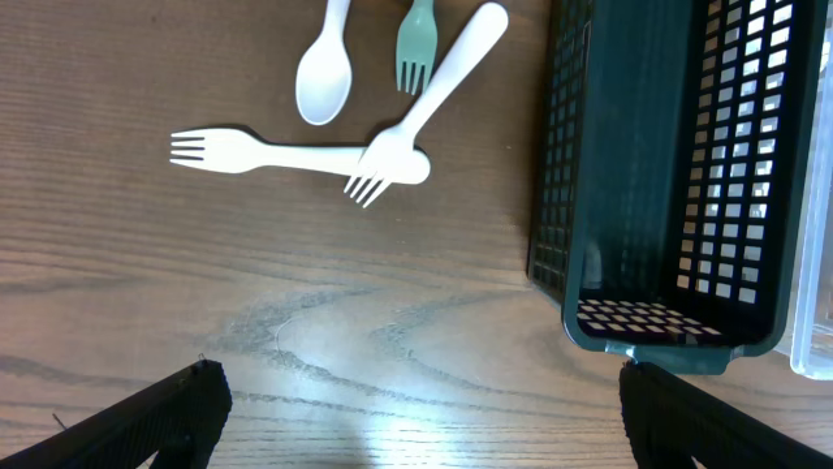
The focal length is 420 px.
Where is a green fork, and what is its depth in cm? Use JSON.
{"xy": [418, 28], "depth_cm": 26.8}
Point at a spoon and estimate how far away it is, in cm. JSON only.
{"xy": [326, 72], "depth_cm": 25.9}
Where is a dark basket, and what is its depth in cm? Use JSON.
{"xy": [681, 86], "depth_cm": 29.9}
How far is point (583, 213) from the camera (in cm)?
20.9
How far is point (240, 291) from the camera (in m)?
0.270
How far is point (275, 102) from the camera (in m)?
0.265
